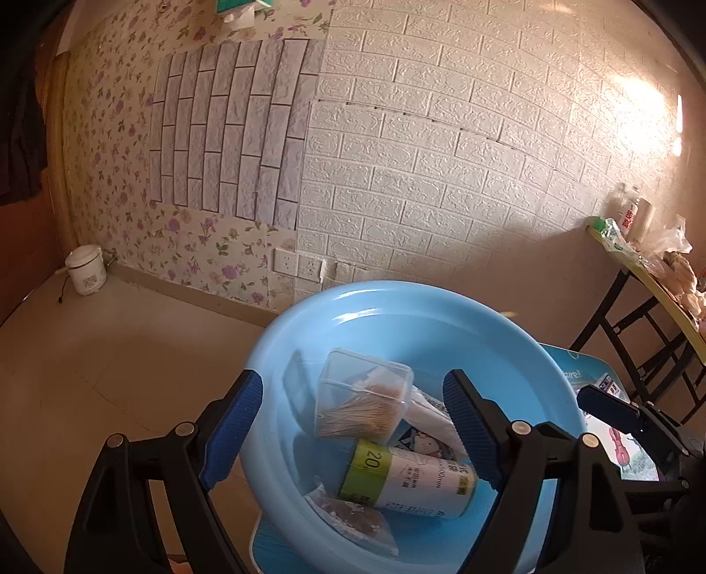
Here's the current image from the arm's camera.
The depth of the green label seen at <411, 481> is 14.5 cm.
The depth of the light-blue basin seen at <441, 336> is 26.3 cm.
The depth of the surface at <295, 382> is 18.8 cm.
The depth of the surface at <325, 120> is 60.7 cm.
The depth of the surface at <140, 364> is 84.6 cm.
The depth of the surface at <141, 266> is 104.1 cm.
